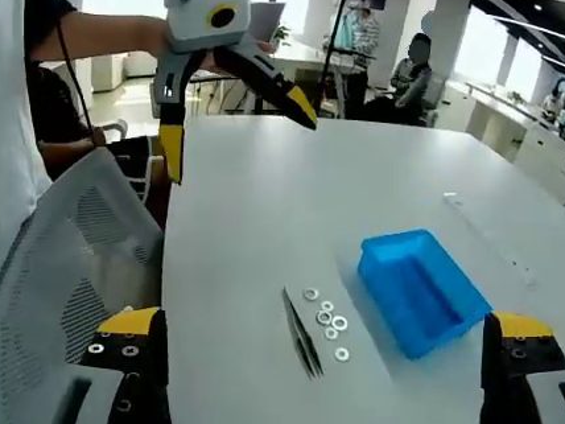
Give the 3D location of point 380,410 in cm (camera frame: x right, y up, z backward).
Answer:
(8.9, -20.7, -22.0)

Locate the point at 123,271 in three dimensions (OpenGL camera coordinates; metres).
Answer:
(-0.202, -0.076, -0.305)

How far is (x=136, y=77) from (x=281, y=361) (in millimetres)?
4886

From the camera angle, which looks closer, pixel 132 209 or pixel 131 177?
pixel 132 209

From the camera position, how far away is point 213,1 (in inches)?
7.18

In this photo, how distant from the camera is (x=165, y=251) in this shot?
0.369 m

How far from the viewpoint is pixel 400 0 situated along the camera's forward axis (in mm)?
3218

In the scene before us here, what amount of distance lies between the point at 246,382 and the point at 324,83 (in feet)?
6.923

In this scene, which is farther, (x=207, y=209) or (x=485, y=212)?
(x=485, y=212)

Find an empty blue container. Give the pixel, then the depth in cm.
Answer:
(421,289), 35.0 cm

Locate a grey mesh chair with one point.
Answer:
(64,264)

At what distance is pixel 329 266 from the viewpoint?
38.2 centimetres

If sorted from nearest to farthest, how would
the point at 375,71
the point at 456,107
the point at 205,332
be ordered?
the point at 205,332, the point at 456,107, the point at 375,71

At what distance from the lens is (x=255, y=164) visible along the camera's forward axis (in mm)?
582

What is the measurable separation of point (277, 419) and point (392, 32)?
15.934 feet

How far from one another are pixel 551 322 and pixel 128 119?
126.51 inches

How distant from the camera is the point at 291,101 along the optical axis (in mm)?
266

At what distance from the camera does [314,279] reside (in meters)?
0.361

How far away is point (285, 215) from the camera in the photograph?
1.511 ft
